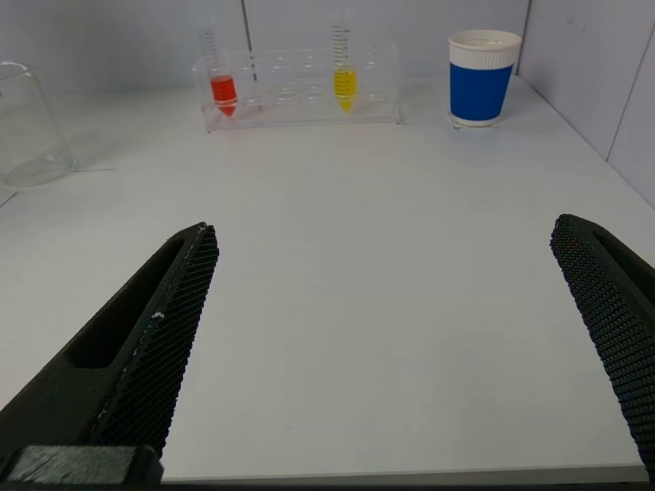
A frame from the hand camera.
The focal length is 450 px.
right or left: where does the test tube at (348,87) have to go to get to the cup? right
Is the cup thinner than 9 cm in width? Yes
